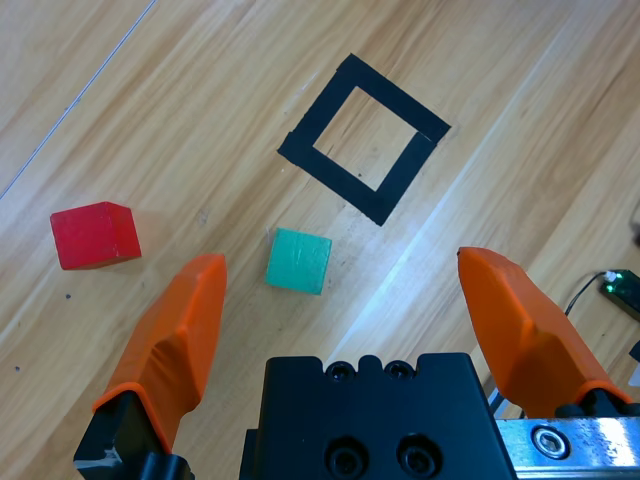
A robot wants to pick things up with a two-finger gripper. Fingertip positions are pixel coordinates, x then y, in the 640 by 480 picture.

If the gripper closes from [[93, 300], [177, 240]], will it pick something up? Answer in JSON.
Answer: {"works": false, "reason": "slips"}

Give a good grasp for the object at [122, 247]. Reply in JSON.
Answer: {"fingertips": [[86, 291], [124, 185]]}

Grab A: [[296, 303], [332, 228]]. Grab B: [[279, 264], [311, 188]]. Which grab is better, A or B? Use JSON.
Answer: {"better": "A", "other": "finger_hits_object"}

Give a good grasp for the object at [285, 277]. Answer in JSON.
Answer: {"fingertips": [[259, 252], [339, 269]]}

